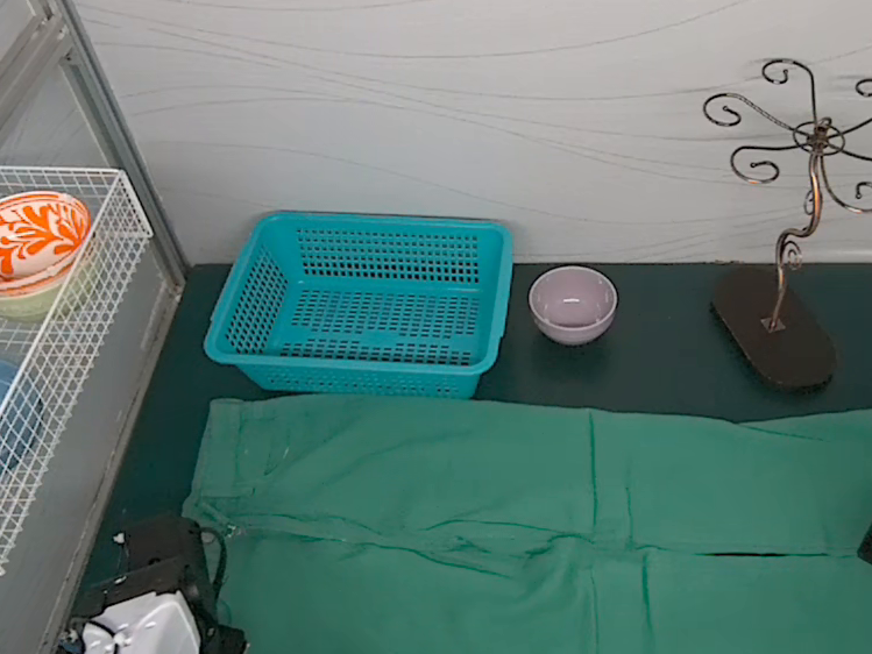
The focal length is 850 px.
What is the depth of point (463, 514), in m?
0.971
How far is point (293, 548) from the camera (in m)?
0.939
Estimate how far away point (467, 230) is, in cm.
115.6
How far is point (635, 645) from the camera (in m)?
0.881
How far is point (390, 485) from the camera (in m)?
1.000
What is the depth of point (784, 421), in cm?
104.1
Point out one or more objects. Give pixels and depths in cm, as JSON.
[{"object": "green long pants", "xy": [454, 585], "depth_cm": 91.7}, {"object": "teal plastic basket", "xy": [312, 303], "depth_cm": 119.1}, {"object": "dark metal jewelry stand", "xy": [756, 305], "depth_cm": 115.2}, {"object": "small pink bowl", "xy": [566, 303], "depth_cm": 114.5}]
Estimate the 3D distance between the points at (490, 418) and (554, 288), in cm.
20.3
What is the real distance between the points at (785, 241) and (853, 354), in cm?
18.8
